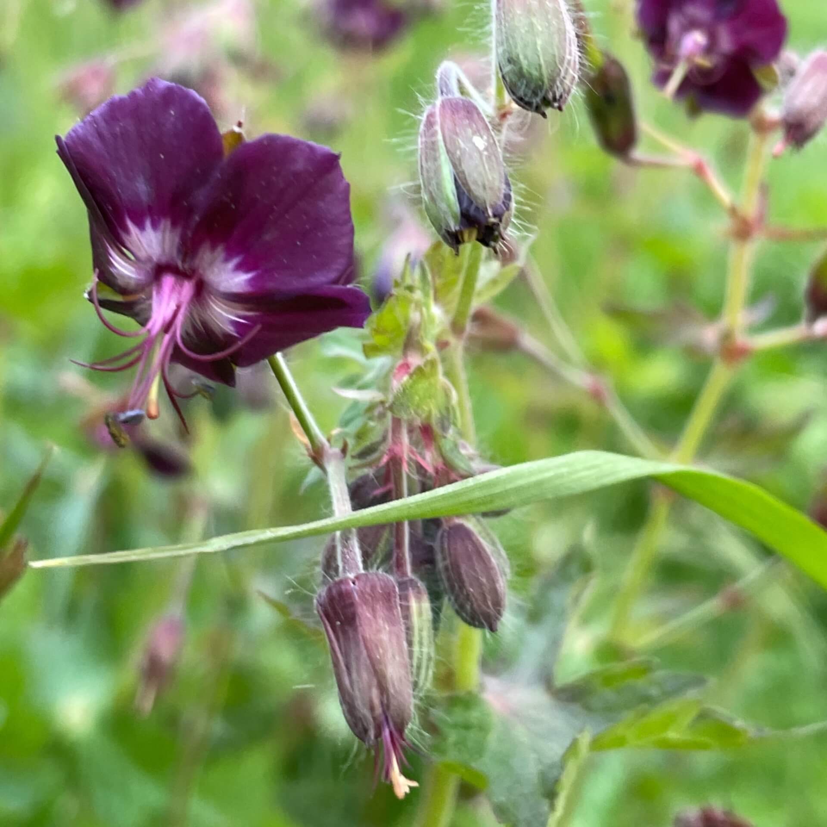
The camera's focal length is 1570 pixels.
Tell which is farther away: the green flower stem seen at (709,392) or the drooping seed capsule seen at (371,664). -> the green flower stem
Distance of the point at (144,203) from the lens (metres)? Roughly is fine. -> 0.12 m
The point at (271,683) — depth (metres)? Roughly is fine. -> 0.21 m
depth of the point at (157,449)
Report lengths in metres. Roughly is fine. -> 0.18 m
